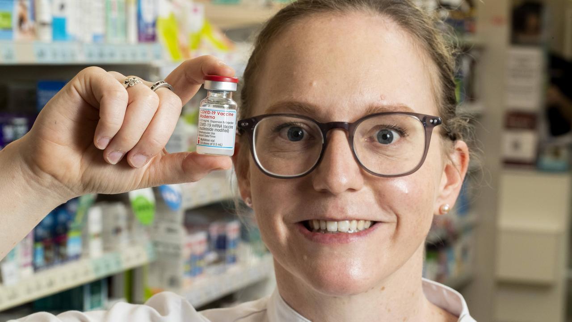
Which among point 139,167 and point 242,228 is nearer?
point 139,167

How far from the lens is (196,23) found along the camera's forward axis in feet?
9.43

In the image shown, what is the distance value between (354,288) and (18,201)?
2.06ft

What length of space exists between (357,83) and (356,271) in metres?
0.36

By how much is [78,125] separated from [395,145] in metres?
0.60

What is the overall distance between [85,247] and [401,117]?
1495mm

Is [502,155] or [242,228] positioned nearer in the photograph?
[242,228]

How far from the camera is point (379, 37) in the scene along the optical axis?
1.30 m

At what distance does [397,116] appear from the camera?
126 cm

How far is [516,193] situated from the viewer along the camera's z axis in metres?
5.29

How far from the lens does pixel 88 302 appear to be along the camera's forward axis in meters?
2.49

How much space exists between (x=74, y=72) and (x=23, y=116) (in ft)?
1.53

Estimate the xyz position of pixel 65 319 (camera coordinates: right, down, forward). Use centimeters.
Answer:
(-44, 32, 128)

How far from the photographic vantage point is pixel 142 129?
3.40 ft

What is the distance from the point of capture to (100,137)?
1021 millimetres

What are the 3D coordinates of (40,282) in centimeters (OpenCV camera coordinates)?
(-80, 40, 208)

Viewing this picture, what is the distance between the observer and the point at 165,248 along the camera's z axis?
2705 mm

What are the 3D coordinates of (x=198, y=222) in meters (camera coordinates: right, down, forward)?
(-0.42, 0.30, 3.08)

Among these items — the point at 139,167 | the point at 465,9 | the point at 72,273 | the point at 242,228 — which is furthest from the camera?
the point at 465,9

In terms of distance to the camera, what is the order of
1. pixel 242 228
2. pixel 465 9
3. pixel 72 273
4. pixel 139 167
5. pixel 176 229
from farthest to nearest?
1. pixel 465 9
2. pixel 242 228
3. pixel 176 229
4. pixel 72 273
5. pixel 139 167

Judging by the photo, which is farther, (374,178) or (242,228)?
(242,228)

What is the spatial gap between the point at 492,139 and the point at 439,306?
3611mm

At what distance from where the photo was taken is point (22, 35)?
1.99 m
